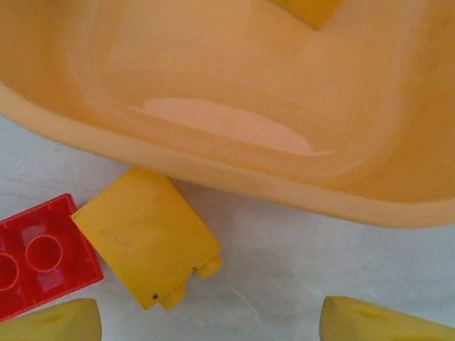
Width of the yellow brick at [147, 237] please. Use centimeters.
3.2 cm.
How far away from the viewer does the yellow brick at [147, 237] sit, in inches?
4.3 in.
